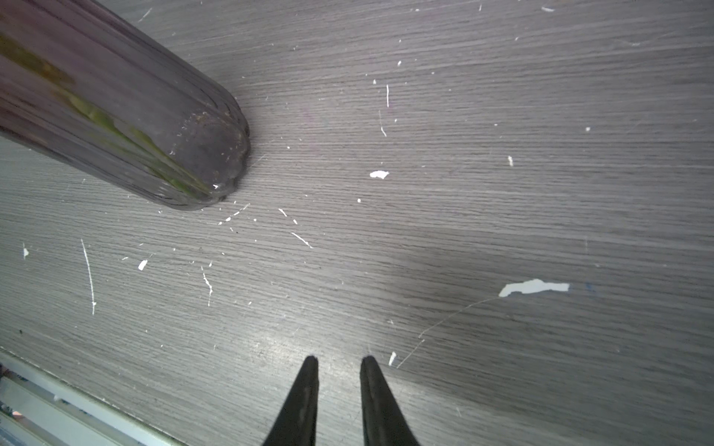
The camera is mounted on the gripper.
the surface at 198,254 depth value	21.8 cm
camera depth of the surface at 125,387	22.1 cm
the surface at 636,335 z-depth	12.7 cm
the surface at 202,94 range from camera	18.0 cm
